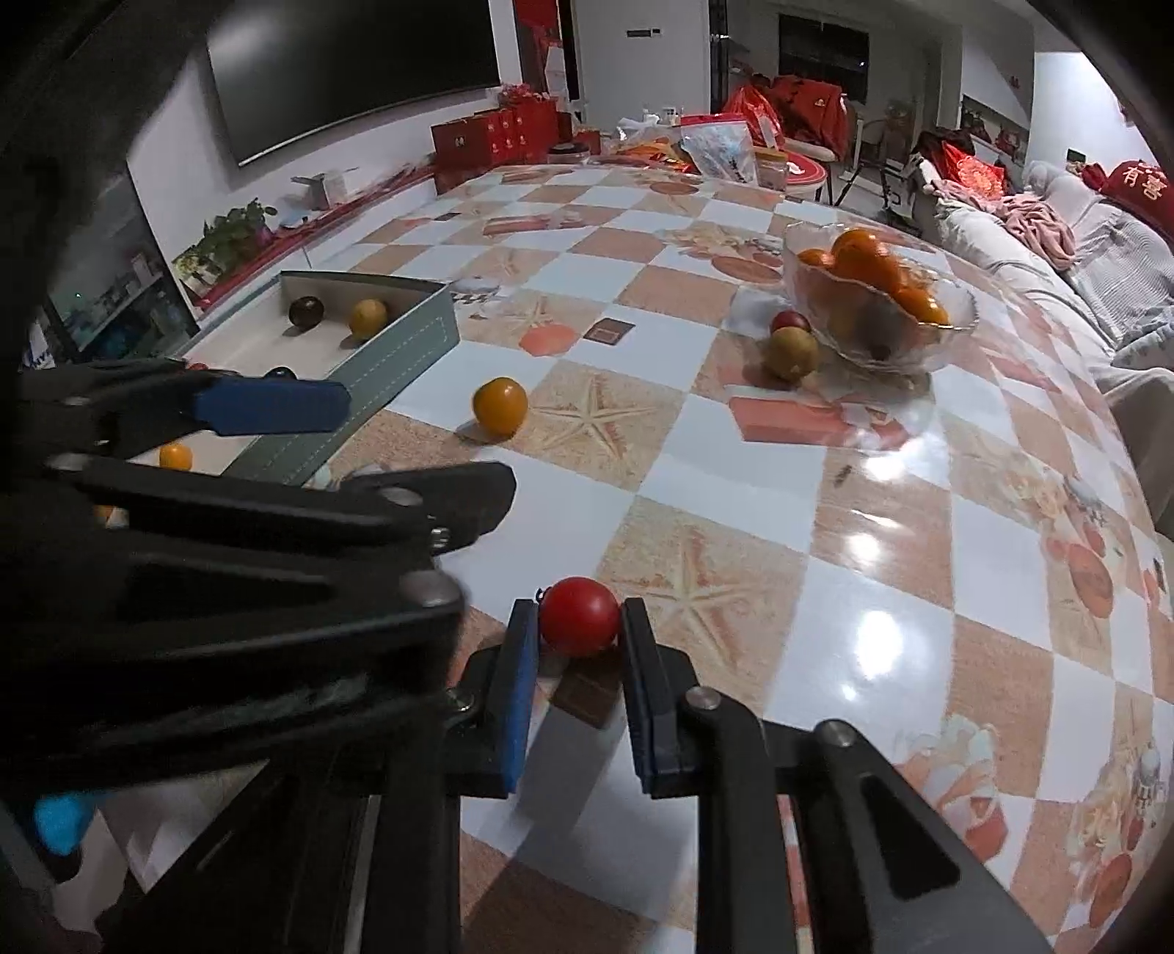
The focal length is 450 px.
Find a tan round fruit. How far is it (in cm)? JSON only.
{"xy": [792, 349], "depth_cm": 18.2}
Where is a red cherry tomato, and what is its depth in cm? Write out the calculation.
Pixel: (577, 610)
Endpoints: (579, 577), (579, 656)
Span in the image = 656 - 577 = 79 px
Actual span ≈ 2.1 cm
Distance from the camera = focal length × actual span / span in the image = 450 × 2.1 / 79 = 12.0 cm
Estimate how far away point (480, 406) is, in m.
0.18
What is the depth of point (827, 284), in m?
0.17
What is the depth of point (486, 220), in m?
0.37
